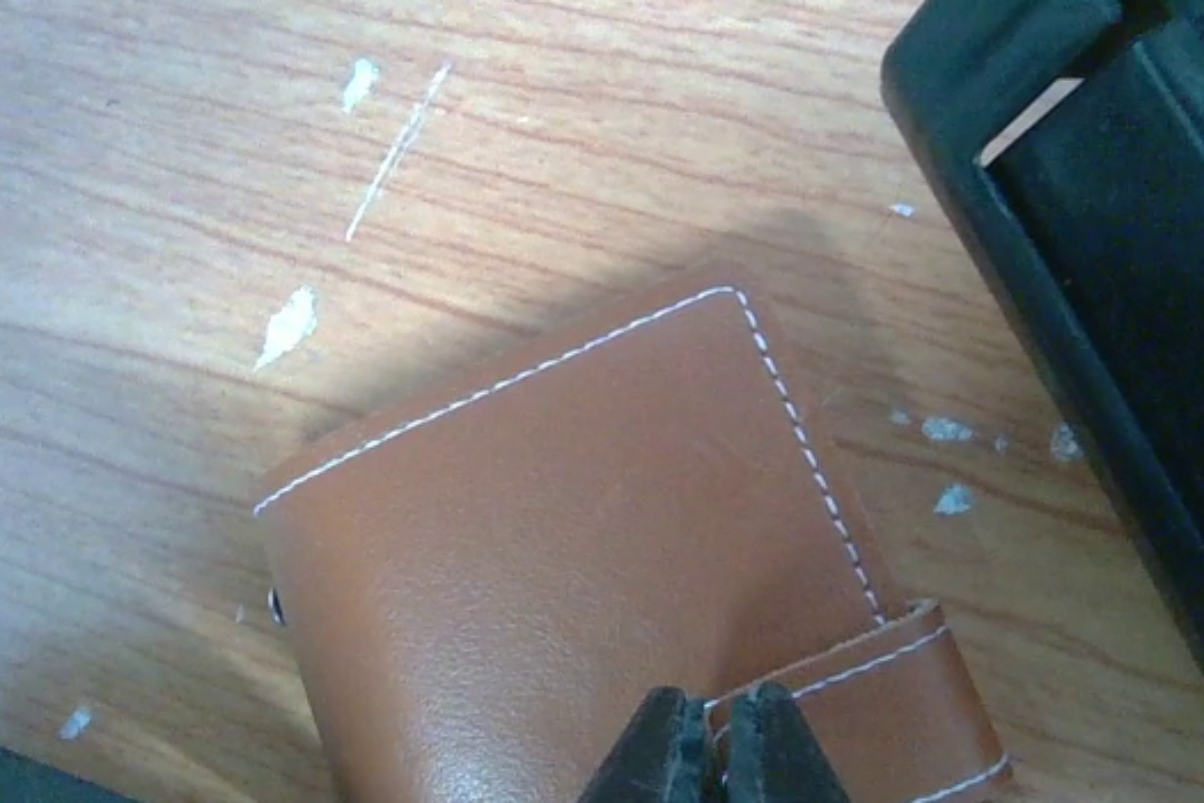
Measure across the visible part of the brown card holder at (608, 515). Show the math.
True span ~ 8.3 cm
Opposite edges: (342, 798), (906, 610)
Span in the image = sqrt((906 - 342)**2 + (798 - 610)**2) = 595 px
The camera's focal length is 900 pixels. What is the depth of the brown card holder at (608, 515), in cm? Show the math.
Distance = focal length * true span / span in the image = 900 * 8.3 / 595 = 12.6 cm
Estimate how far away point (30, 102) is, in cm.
14.8
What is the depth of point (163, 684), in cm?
13.7
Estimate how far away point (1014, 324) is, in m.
0.09
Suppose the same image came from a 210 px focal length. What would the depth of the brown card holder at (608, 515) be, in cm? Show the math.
Distance = focal length * true span / span in the image = 210 * 8.3 / 595 = 2.9 cm
